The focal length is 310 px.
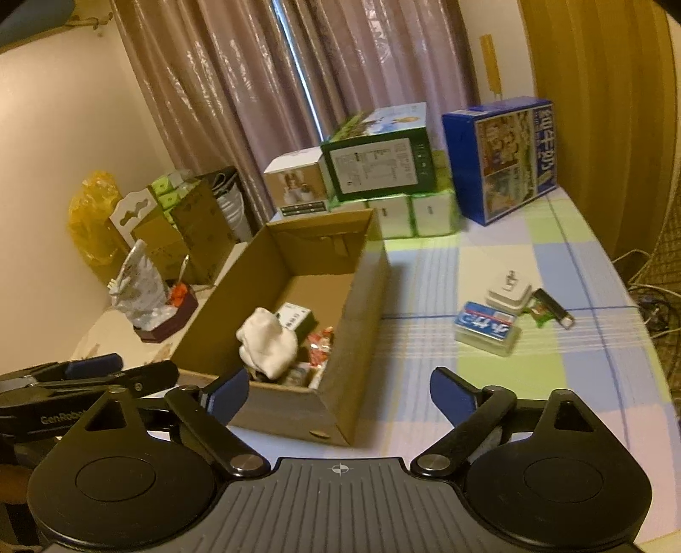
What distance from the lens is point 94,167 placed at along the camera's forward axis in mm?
1310

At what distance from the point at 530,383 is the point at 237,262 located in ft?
1.533

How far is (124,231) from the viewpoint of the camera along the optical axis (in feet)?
4.154

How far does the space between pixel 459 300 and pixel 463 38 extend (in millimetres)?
1337

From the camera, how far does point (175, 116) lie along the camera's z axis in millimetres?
1589

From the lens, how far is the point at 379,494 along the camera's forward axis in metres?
0.049

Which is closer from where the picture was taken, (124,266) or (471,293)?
(471,293)

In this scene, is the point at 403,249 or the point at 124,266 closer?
the point at 403,249

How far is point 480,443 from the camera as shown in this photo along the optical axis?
0.063 m

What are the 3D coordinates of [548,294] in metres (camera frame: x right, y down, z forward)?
(0.318, 0.001, 0.412)

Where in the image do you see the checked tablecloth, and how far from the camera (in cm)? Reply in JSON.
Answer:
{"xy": [596, 374], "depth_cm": 30.3}

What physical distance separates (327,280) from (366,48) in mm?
1264

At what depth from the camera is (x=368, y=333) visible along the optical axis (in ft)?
1.407

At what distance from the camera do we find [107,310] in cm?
145.6

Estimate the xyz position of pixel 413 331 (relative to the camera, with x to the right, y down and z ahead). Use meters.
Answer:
(0.109, 0.055, 0.463)

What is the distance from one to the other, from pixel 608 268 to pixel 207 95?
74.72 inches

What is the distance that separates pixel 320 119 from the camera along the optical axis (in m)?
1.441

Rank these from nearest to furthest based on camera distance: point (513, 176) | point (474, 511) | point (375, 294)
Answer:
point (474, 511)
point (375, 294)
point (513, 176)
